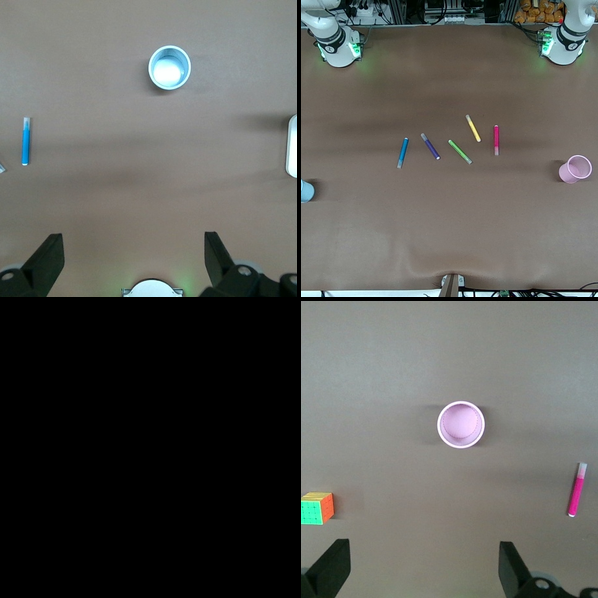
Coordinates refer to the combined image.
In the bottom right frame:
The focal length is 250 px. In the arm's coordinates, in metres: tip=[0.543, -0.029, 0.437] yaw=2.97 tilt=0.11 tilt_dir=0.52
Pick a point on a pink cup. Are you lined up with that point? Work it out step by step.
Pink cup: pixel (460, 424)
Spot straight below the gripper: (452, 457)
Error right in the picture ~ 0.021 m
Error up in the picture ~ 0.075 m
Picture right, in the arm's axes = (cos(yaw), sin(yaw)) = (cos(2.97), sin(2.97)) = (-0.985, 0.171)
Picture up, in the arm's axes = (-sin(yaw), cos(yaw)) = (-0.171, -0.985)
Move = error right * picture right + error up * picture up = 0.021 * (-0.985, 0.171) + 0.075 * (-0.171, -0.985) = (-0.034, -0.070) m
Goal = tip + move = (0.543, -0.029) + (-0.034, -0.070) = (0.509, -0.099) m
Length of the move = sqrt((-0.034)**2 + (-0.070)**2) = 0.078 m
Lined up (within 0.02 m)? 0.078 >= 0.02, so no
